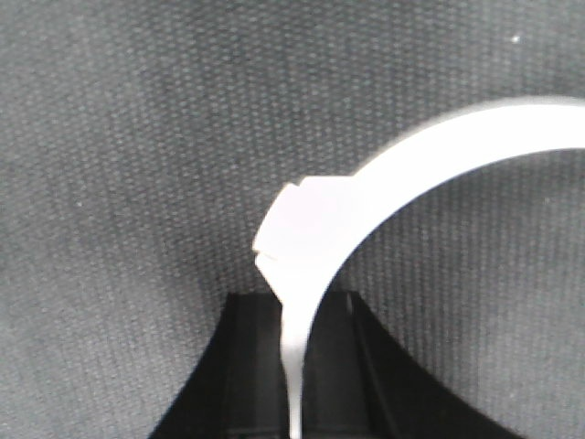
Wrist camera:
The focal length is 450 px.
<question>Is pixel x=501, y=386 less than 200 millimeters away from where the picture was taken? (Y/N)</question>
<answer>Y</answer>
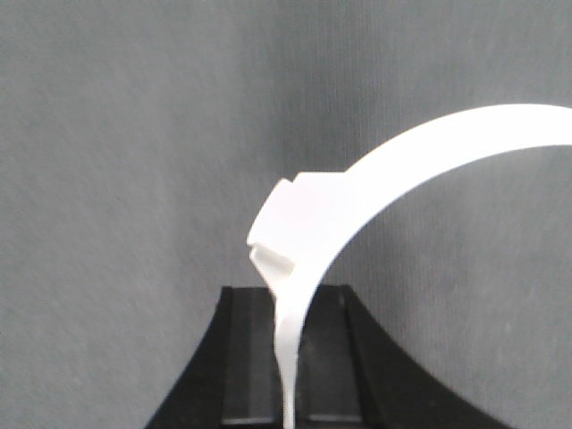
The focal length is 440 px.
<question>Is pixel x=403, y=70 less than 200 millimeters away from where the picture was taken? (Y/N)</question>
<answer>N</answer>
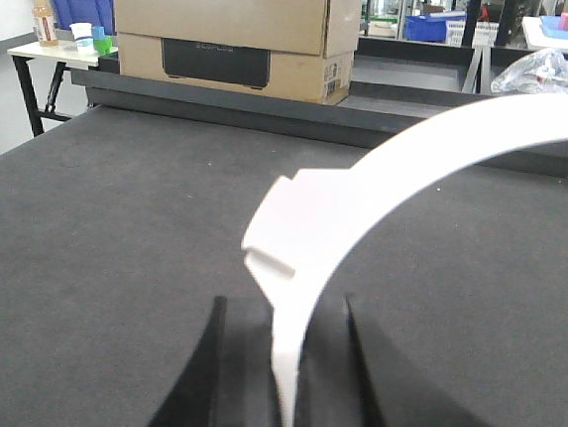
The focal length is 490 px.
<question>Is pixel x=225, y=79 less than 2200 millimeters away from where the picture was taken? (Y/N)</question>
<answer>Y</answer>
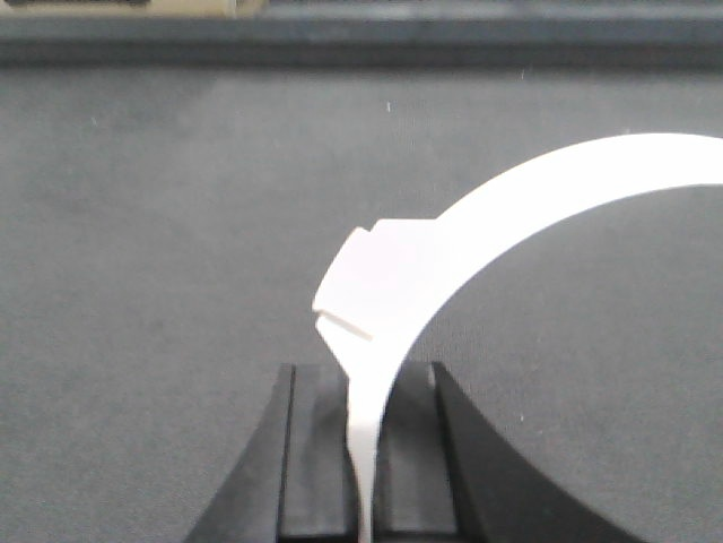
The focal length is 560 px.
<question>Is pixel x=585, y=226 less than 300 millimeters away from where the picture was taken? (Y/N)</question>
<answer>N</answer>
